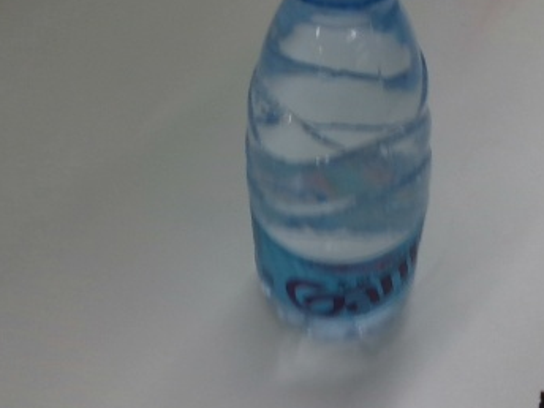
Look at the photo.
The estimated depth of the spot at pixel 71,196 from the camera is 0.345 meters.
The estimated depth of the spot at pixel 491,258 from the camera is 0.301 meters.
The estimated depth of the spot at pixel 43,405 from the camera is 0.280 meters.
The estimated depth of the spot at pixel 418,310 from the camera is 0.289 meters.
